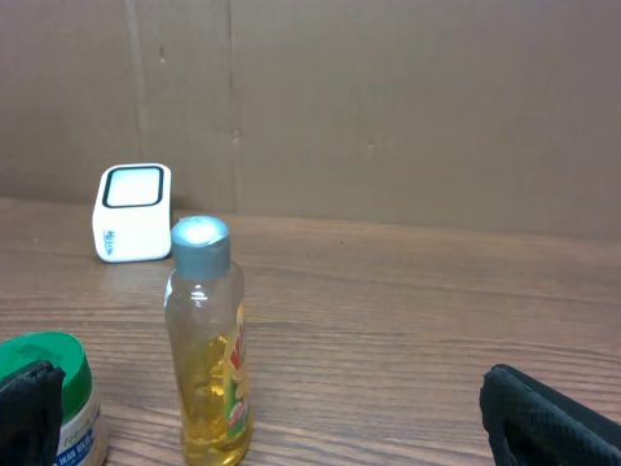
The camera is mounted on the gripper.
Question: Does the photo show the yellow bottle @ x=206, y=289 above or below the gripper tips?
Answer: above

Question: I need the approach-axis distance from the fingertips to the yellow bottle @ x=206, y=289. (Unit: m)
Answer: 0.120m

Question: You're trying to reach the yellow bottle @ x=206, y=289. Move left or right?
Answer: left

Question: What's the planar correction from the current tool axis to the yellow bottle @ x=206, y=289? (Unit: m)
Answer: 0.041m left / 0.051m down

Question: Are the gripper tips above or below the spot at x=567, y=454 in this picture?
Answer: above

